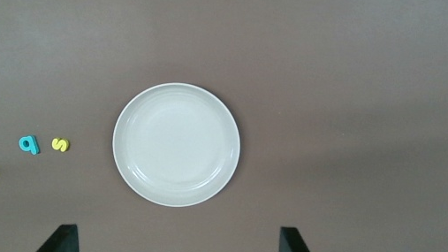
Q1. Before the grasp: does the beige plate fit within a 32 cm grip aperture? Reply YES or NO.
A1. YES.

